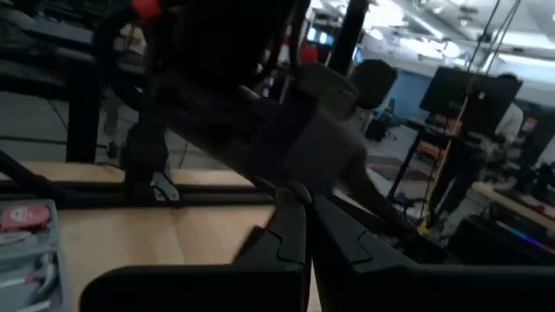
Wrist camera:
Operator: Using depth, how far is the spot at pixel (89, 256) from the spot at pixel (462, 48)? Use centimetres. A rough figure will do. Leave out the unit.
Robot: 560
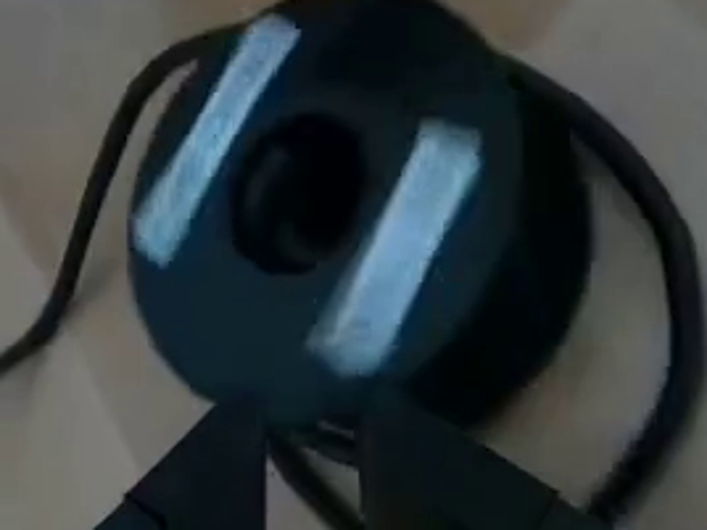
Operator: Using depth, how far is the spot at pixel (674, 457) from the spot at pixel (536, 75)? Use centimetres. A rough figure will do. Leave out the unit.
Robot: 6
